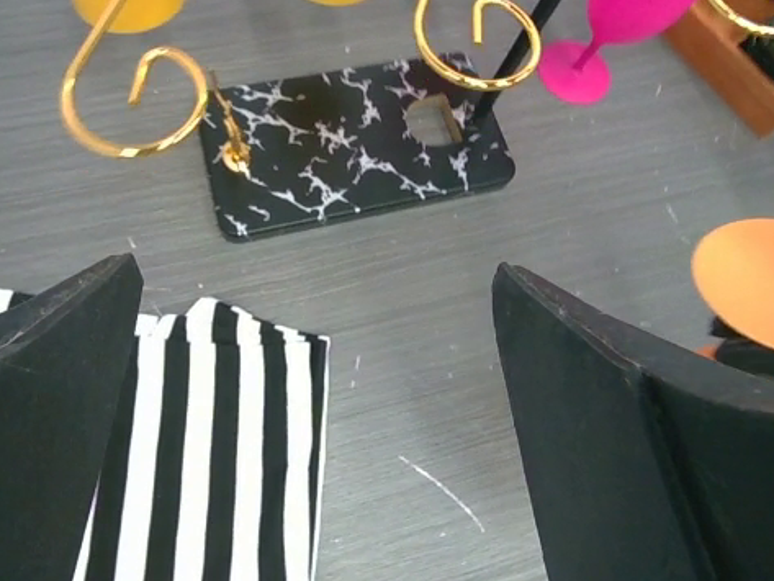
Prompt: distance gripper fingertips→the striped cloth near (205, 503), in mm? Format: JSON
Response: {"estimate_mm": 359}

